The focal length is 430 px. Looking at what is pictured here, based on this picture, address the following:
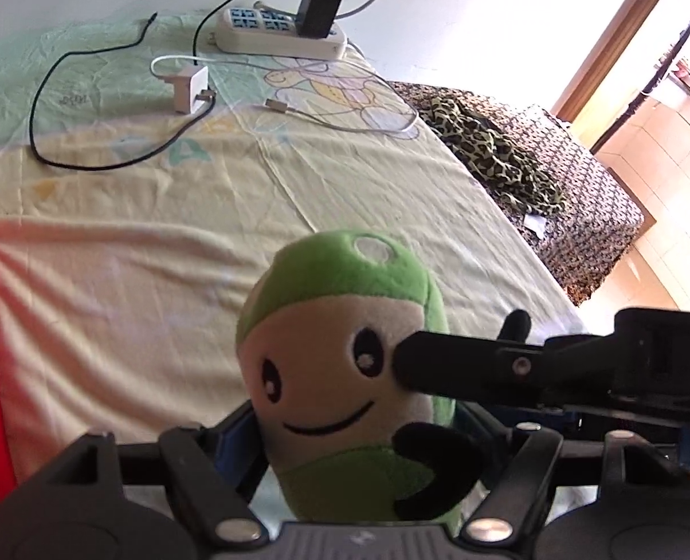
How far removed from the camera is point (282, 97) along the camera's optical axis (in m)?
0.423

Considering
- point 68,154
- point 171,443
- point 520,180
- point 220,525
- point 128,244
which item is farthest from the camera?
point 520,180

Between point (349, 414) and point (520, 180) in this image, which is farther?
point (520, 180)

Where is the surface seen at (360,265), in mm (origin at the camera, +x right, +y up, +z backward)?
(4, 4, -116)

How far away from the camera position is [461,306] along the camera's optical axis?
0.315 m

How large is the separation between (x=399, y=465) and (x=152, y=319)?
0.184 m

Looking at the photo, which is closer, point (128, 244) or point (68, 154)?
point (128, 244)

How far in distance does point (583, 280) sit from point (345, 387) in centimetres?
105.3

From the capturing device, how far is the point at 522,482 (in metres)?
0.069

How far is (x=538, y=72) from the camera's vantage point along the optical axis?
3.263ft

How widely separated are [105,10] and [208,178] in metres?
0.394

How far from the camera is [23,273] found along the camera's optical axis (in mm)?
218

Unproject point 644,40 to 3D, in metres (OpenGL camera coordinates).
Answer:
(0.917, 0.771, -0.927)

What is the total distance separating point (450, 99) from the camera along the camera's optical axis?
789 millimetres

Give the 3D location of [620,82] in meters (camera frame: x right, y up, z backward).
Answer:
(0.899, 0.672, -1.084)

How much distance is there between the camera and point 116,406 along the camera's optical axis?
195 millimetres

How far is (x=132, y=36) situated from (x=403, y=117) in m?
0.366

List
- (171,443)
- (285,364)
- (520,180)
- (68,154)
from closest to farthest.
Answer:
(171,443)
(285,364)
(68,154)
(520,180)

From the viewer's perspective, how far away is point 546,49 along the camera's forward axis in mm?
927

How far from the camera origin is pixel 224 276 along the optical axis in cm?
26.7

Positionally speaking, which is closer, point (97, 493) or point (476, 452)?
point (97, 493)

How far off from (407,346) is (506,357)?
26 millimetres

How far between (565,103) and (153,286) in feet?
4.468
